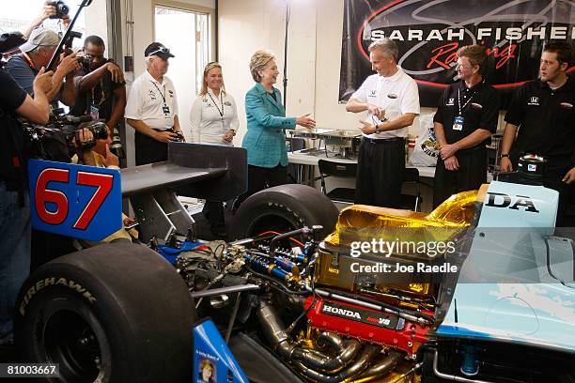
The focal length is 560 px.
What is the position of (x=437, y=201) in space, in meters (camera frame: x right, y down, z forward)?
(1.20, 0.08, 4.54)

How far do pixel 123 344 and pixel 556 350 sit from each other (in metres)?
1.41

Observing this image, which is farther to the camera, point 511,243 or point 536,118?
point 536,118

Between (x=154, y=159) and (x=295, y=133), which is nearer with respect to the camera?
(x=154, y=159)

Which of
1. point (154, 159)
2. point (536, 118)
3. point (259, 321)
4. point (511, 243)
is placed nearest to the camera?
point (511, 243)

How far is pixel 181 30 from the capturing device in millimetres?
7324

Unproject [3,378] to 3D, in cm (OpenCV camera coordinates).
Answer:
(-120, 79, 239)

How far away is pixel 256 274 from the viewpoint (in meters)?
2.58

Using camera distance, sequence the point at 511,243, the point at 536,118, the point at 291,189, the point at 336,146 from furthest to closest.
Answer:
the point at 336,146, the point at 536,118, the point at 291,189, the point at 511,243

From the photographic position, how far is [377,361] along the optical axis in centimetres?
221

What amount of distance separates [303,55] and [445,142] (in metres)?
3.01

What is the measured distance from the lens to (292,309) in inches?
98.5

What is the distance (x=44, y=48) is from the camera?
373 centimetres

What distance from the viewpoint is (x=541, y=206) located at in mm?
2139

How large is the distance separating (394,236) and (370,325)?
0.37 m

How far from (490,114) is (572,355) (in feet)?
9.38

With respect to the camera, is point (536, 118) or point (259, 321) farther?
point (536, 118)

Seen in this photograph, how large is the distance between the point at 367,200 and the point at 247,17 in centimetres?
365

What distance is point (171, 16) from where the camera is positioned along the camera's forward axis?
726cm

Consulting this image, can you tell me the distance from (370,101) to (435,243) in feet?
8.80

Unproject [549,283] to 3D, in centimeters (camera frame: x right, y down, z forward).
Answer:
(89, 32, 193)

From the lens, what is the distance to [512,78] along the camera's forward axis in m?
5.89

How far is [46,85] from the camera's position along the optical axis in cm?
270
